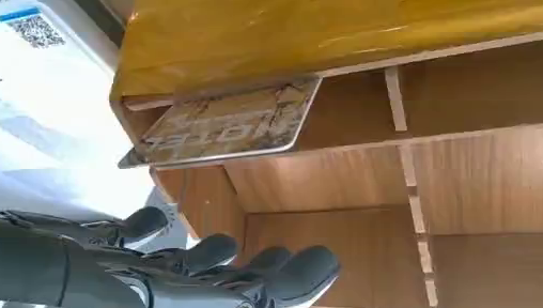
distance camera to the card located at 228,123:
0.13 meters
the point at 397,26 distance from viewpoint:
0.14 meters
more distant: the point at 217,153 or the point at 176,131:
The point at 176,131
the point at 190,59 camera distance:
0.16 meters
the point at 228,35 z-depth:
0.16 meters
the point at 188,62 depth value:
0.16 meters
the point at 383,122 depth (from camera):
0.16 meters
